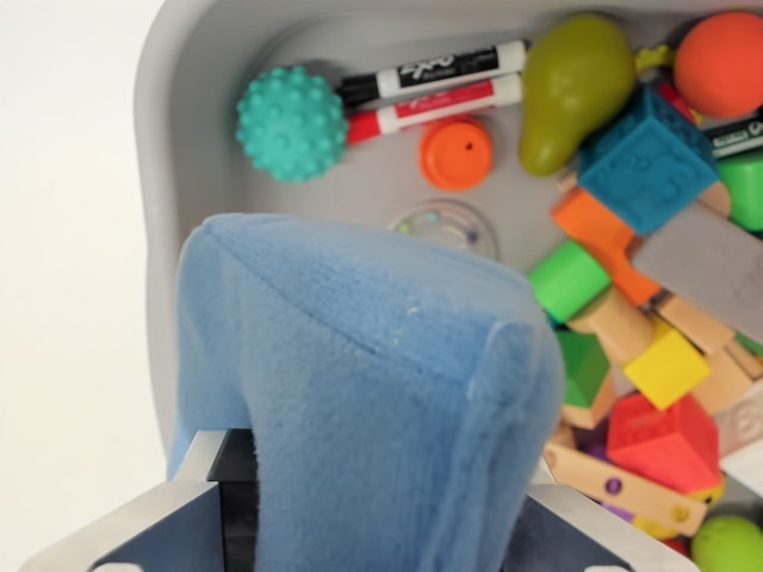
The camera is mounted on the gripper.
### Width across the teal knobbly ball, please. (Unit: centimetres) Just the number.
6.5

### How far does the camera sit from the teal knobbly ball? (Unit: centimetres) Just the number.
35.0

